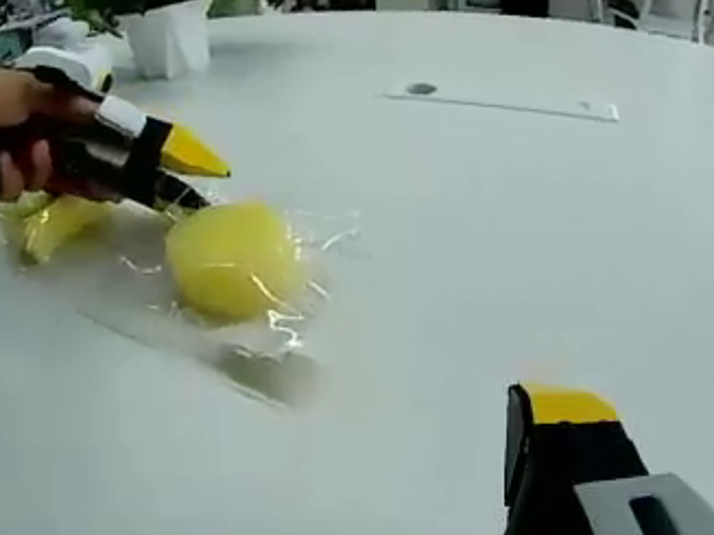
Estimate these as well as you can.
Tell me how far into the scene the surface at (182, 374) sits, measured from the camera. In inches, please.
Maybe 9.3in.
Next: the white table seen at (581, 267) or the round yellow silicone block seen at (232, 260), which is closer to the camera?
Closer: the round yellow silicone block
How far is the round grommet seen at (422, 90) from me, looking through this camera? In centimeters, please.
The depth is 54.3cm.
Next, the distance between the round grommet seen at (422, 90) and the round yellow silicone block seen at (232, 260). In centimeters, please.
That's roughly 39.6cm.
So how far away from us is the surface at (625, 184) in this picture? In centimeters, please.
Its depth is about 35.8cm.
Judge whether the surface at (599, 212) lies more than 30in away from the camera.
no
